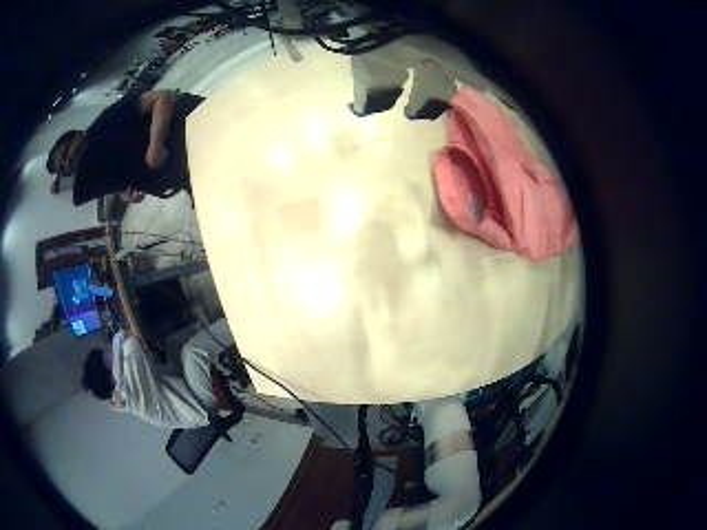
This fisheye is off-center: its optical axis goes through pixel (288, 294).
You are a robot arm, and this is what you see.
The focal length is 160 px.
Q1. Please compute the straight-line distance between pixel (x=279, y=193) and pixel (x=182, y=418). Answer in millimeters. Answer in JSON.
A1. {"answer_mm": 1229}

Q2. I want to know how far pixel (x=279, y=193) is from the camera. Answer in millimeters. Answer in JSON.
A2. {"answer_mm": 226}

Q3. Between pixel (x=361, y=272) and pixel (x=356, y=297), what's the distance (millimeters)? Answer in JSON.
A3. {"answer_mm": 35}

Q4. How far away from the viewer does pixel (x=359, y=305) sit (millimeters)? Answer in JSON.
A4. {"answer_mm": 226}

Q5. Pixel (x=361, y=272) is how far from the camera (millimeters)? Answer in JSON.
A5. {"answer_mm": 213}

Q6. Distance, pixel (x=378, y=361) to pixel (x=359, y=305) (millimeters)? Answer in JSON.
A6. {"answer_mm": 102}

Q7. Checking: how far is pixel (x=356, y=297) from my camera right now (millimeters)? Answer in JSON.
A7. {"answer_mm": 224}

